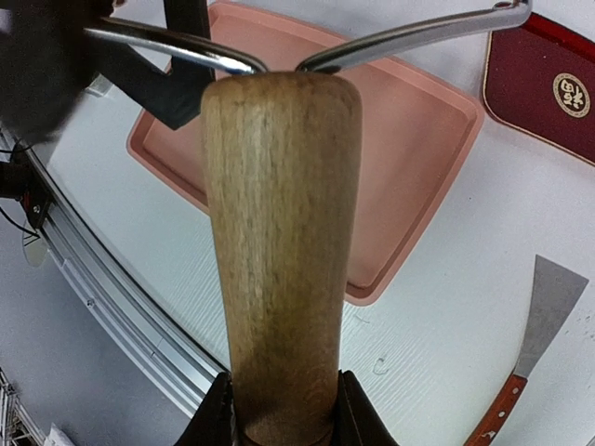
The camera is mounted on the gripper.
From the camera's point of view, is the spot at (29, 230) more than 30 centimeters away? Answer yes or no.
Yes

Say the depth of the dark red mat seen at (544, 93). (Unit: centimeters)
26.1 centimeters

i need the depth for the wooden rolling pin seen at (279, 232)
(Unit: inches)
2.2 inches

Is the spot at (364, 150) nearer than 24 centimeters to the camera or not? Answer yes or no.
No

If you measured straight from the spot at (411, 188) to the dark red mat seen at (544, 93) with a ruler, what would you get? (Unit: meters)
0.207 meters

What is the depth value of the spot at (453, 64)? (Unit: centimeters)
29.1 centimeters

